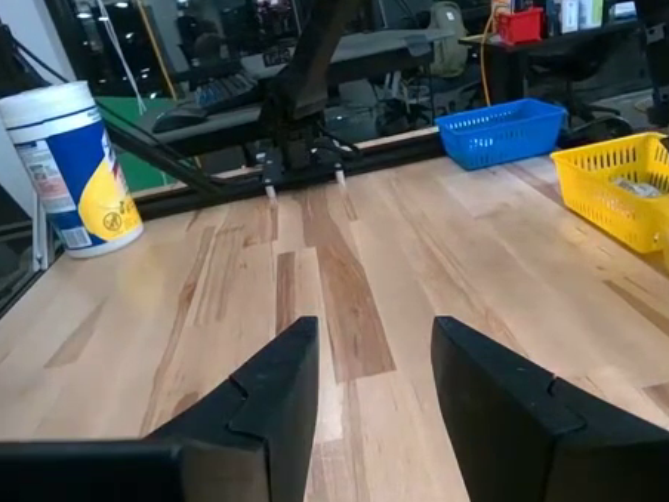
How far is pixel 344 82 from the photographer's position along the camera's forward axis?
3.646 ft

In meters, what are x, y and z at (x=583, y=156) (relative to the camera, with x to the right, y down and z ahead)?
(0.259, -0.098, 0.493)

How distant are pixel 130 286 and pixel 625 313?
0.482 metres

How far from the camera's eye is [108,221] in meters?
0.632

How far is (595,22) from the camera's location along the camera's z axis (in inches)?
89.75

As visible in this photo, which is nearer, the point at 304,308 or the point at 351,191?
the point at 304,308

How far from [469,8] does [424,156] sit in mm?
3340

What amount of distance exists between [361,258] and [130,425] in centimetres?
26.1

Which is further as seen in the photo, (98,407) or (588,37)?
(588,37)

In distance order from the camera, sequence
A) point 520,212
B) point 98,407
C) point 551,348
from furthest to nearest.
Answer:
point 520,212 > point 98,407 > point 551,348

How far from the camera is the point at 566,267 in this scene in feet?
1.342

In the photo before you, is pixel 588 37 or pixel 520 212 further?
pixel 588 37

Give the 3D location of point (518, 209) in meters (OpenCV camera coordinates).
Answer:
(0.204, -0.046, 0.528)

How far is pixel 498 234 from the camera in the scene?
485 mm

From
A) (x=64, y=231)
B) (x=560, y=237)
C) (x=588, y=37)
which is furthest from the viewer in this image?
(x=588, y=37)

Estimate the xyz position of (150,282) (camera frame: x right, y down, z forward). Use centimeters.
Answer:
(-20.8, 3.5, 54.4)

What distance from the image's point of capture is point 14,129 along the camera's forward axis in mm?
567

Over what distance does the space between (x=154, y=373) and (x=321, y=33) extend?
0.437 m

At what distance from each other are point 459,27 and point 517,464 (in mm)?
3861

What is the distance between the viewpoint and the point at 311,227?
59.5 centimetres

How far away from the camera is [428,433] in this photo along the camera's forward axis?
0.281 meters

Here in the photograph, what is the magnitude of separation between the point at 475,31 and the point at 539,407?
377.4 cm

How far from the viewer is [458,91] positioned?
125.01 inches
